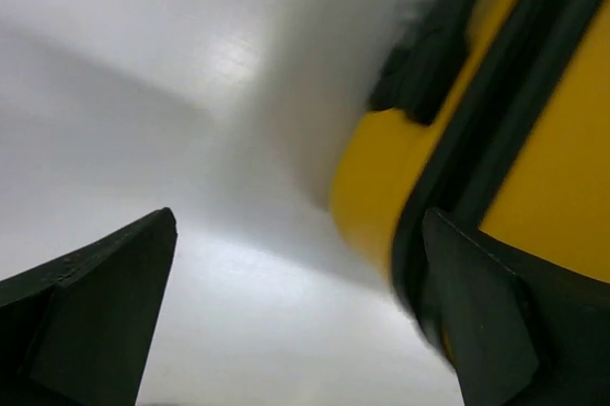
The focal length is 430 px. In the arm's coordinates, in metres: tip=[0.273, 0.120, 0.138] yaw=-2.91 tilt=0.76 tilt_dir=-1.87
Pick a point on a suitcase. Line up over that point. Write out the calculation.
Suitcase: pixel (499, 190)
Spot straight below the gripper: (213, 149)
Offset right in the picture ≈ 0.099 m
Offset up in the picture ≈ -0.005 m
Picture right, in the arm's axes = (cos(yaw), sin(yaw)) = (cos(-2.91), sin(-2.91)) = (-0.973, -0.230)
Picture up, in the arm's axes = (-sin(yaw), cos(yaw)) = (0.230, -0.973)
Move = offset right * picture right + offset up * picture up = 0.099 * (-0.973, -0.230) + (-0.005) * (0.230, -0.973) = (-0.097, -0.018) m
Target = tip + move = (0.273, 0.120) + (-0.097, -0.018) = (0.176, 0.102) m
Length of the move = sqrt((-0.097)^2 + (-0.018)^2) = 0.099 m
Lined up before moving (within 0.02 m)? 0.099 >= 0.02, so no
